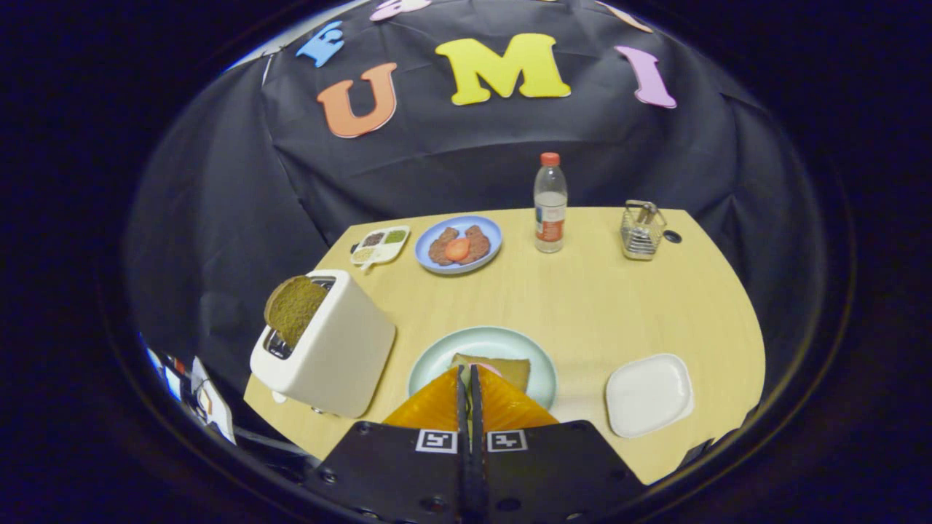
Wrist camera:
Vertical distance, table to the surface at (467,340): 0.8 in
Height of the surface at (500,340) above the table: 0.6 in
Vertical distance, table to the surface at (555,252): 0.0 in
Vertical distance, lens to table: 13.1 in
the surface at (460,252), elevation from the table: 1.1 in
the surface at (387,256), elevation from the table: 1.0 in
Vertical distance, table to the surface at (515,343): 0.6 in
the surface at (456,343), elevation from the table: 0.9 in
